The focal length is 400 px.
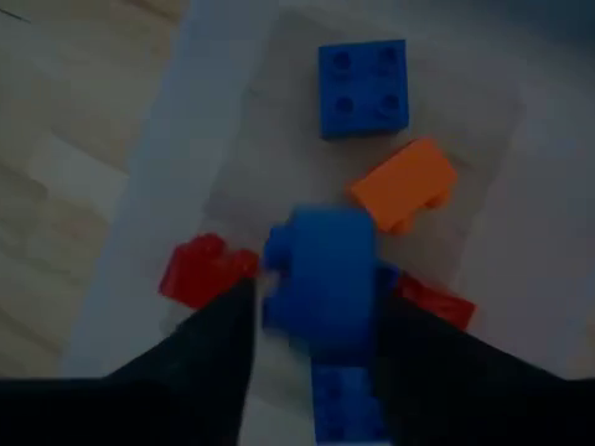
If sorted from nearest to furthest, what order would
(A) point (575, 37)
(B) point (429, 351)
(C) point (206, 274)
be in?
1. (B) point (429, 351)
2. (C) point (206, 274)
3. (A) point (575, 37)

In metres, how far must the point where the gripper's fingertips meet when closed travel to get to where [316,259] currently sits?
0.025

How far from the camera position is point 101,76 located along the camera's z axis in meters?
0.170

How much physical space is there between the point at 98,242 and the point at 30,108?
67mm

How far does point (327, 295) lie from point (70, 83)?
0.157 meters

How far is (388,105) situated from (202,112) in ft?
0.253

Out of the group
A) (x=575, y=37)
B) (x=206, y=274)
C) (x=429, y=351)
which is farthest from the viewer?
(x=575, y=37)

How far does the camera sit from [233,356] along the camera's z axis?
0.241ft

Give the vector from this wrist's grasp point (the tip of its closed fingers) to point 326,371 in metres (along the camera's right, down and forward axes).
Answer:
(0.007, 0.038, 0.045)

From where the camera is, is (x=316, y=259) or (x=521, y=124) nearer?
(x=316, y=259)

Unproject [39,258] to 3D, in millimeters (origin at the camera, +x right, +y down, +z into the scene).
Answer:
(-119, 16, 177)

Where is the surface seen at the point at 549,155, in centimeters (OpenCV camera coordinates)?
(10.0, -2.7, 16.5)

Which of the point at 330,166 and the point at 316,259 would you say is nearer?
the point at 316,259

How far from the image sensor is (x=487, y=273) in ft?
0.556

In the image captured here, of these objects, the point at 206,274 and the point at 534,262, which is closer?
the point at 206,274

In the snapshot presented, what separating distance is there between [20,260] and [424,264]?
18.1 cm

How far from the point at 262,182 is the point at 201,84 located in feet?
0.161

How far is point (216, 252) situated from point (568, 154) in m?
0.144

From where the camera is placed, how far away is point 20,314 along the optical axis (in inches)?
7.04

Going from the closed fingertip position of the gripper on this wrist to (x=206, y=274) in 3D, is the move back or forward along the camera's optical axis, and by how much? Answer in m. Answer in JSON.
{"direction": "forward", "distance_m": 0.030}

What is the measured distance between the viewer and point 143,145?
171 mm

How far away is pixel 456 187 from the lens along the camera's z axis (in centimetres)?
16.7

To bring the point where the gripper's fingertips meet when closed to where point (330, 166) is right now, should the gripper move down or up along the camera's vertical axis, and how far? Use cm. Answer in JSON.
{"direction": "up", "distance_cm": 4.2}

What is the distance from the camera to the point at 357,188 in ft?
0.446

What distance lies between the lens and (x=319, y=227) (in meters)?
0.089

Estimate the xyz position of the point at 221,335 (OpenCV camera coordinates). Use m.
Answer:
(-0.014, 0.020, 0.071)

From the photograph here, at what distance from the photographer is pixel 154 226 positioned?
173 mm
